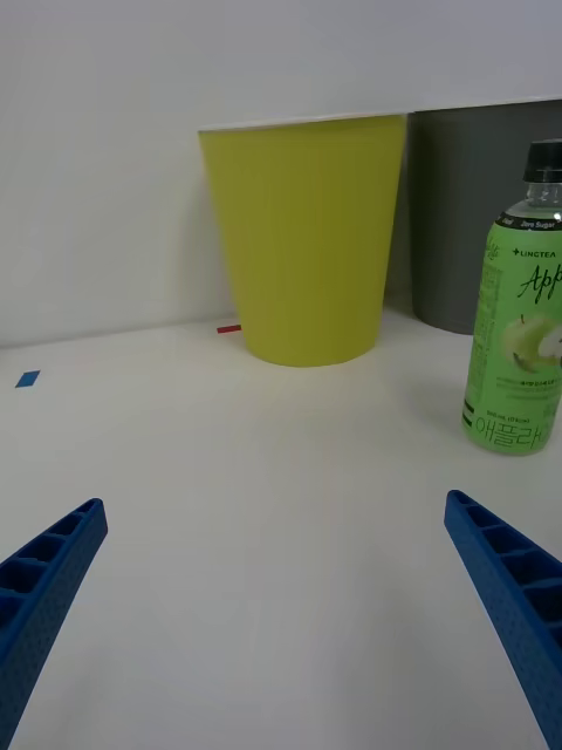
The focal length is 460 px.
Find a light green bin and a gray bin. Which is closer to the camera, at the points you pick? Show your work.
Light green bin: pixel (306, 236), depth ≈ 40.6 cm
Gray bin: pixel (480, 216), depth ≈ 44.7 cm
Comparison: 40.6 < 44.7
Closer: light green bin
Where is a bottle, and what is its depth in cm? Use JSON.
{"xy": [519, 306], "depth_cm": 28.4}
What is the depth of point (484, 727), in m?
0.181
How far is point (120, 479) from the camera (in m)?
0.347
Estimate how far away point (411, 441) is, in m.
0.362
